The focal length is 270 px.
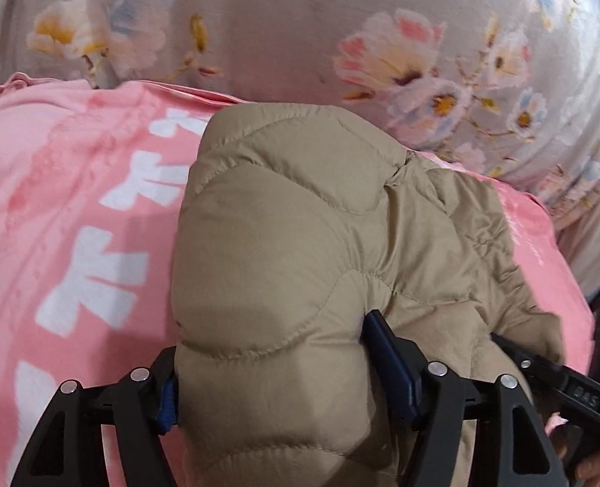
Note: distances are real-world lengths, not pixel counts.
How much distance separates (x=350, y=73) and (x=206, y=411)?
0.476 meters

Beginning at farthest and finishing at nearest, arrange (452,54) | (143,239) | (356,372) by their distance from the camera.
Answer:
(452,54) > (143,239) > (356,372)

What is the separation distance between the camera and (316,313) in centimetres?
8.8

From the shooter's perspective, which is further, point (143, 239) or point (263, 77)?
point (263, 77)

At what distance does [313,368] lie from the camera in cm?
7.6

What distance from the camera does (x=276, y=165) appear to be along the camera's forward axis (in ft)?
0.387

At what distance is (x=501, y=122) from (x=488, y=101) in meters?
0.082

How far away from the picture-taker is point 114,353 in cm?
14.8

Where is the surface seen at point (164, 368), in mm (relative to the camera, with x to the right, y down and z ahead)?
(-47, 43, 77)

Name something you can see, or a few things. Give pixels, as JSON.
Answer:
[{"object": "pink blanket", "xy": [46, 234]}, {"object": "tan quilted puffer jacket", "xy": [286, 247]}]

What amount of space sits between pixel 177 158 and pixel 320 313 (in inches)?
12.46

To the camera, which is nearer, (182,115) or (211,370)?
(211,370)

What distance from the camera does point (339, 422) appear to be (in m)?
0.068

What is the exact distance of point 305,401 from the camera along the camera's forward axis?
0.068 m

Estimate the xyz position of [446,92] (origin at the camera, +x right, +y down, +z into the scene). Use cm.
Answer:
(29.7, -30.2, 41.7)

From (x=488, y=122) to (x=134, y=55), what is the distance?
2.542ft

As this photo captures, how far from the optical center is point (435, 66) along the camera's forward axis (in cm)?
36.1

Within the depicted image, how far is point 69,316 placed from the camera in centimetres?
14.8
